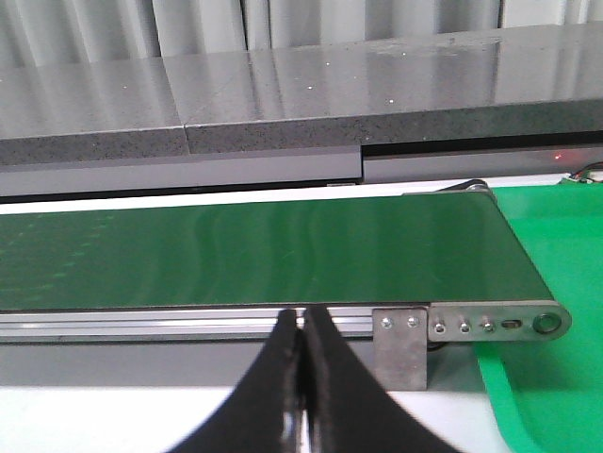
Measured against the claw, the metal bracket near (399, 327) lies right.
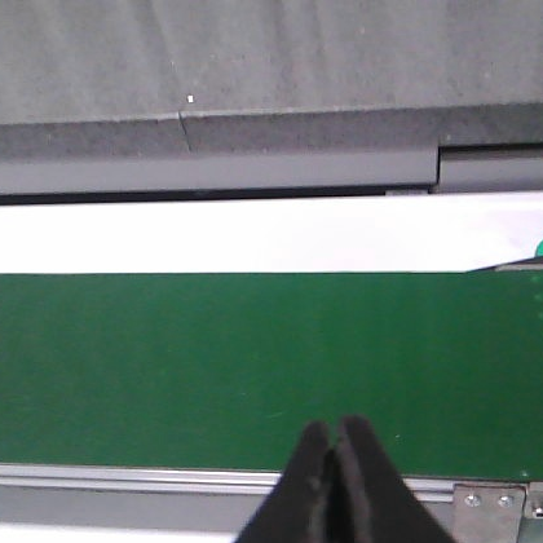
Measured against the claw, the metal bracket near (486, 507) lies right.
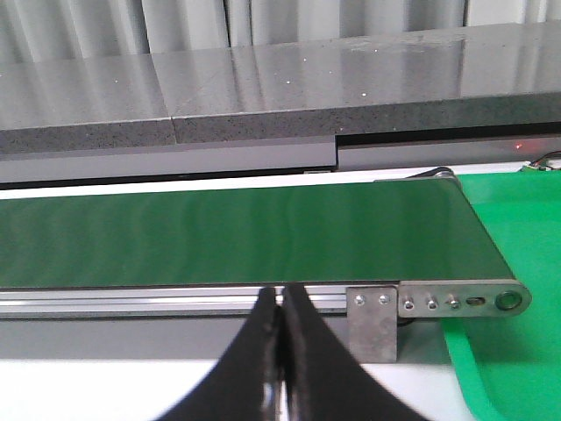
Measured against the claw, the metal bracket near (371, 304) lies right.
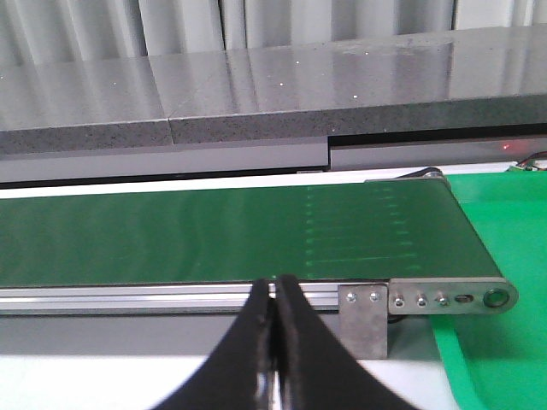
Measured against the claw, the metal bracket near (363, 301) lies right.
